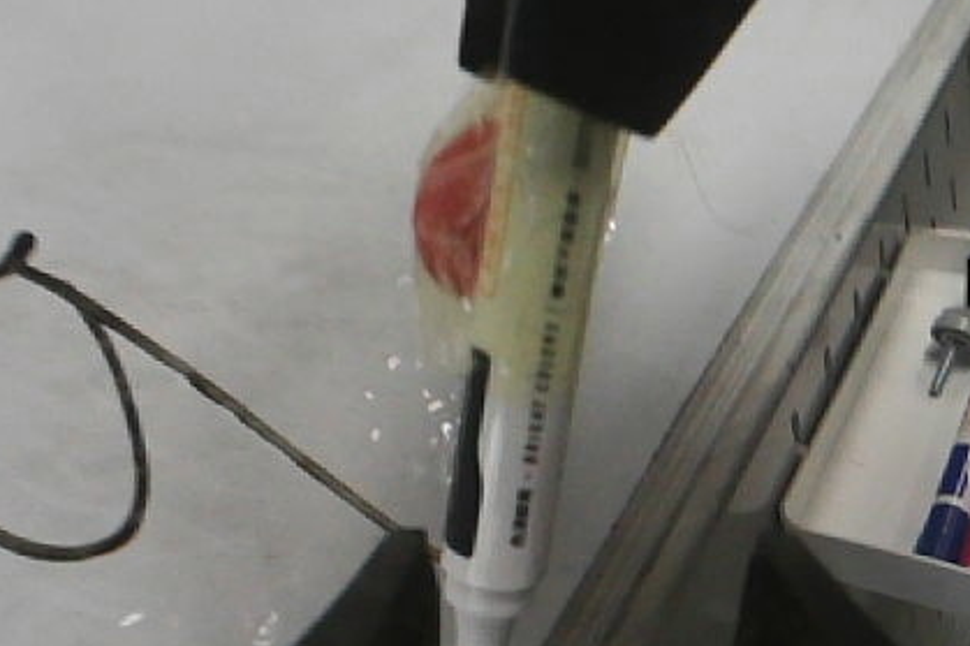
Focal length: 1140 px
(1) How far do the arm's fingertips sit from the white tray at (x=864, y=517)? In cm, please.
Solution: 36
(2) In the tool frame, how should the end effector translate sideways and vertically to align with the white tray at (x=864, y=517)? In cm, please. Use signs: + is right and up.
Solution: 12, -17
